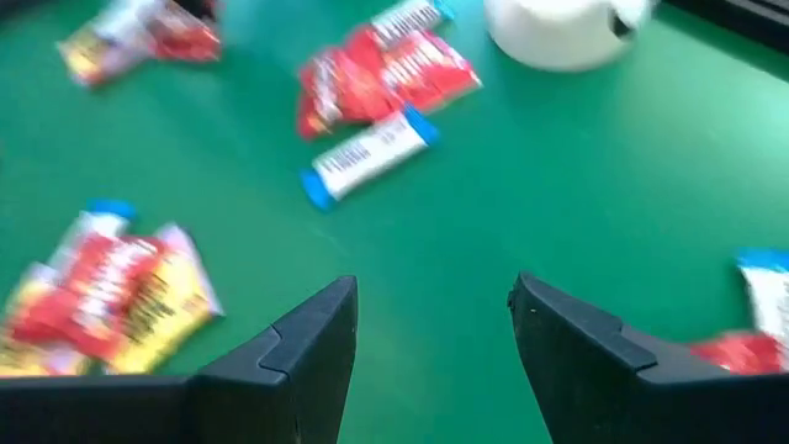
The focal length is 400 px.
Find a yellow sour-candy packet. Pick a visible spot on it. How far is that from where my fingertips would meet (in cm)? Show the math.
Where the fingertips would meet: at (440, 292), depth: about 10.9 cm
Yellow sour-candy packet: at (176, 304), depth: about 24.3 cm
Ahead = object depth - fingertip depth = 24.3 - 10.9 = 13.4 cm
Right of the fingertips: about -14.7 cm
Down from the fingertips: about 3.0 cm
Total distance = sqrt(ahead^2 + right^2 + down^2) = sqrt(13.4^2 + (-14.7)^2 + 3.0^2) = 20.1 cm
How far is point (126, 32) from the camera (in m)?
0.374
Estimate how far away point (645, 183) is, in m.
0.243
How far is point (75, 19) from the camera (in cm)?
42.6
